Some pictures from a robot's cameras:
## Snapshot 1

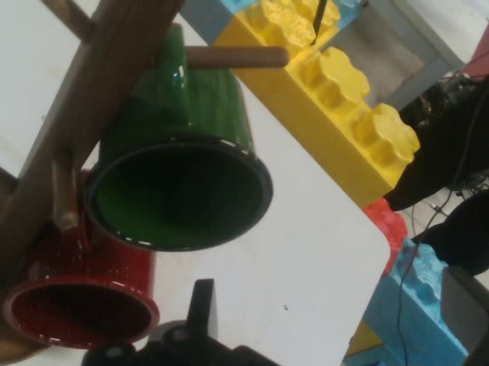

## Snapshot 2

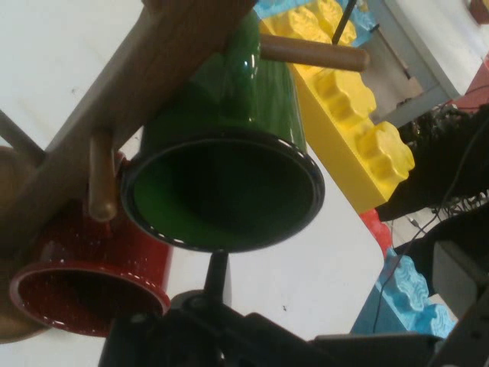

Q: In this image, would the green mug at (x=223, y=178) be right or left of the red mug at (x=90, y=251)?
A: right
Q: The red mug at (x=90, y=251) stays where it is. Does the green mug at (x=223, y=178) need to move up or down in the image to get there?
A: down
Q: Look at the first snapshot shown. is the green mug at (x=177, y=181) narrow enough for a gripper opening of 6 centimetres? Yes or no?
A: no
